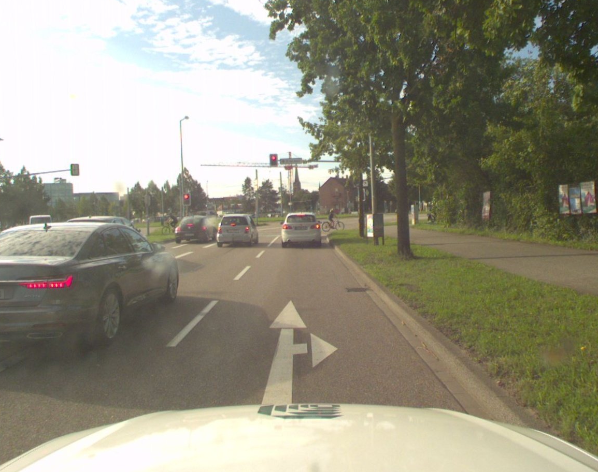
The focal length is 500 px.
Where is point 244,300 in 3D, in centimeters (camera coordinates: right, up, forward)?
(-100, -116, 912)

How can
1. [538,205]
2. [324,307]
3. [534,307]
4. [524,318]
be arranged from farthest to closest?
[538,205]
[324,307]
[534,307]
[524,318]

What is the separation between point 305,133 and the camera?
22.7 m

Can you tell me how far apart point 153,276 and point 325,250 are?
513 inches

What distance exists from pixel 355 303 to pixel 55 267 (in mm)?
5069

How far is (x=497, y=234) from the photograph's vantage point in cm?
1966

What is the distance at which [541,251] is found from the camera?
536 inches

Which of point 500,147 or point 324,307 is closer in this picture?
point 324,307

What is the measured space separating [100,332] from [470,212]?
21271 mm

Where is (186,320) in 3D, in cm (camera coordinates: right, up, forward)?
(-169, -123, 749)

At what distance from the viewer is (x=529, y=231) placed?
57.0 ft

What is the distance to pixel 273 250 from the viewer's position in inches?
834

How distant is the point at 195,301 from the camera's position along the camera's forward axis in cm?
899

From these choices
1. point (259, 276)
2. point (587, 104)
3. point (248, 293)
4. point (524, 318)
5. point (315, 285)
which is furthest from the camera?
point (587, 104)

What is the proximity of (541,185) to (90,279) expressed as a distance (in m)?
14.9

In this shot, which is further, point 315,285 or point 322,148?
point 322,148

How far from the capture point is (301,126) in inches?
889

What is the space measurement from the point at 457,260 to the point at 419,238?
9.61m

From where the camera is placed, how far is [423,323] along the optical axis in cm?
635

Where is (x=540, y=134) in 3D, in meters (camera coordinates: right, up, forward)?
(7.79, 3.25, 16.29)

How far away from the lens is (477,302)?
7.52 metres

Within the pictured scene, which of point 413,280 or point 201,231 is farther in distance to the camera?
point 201,231

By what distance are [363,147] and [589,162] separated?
35.6 feet
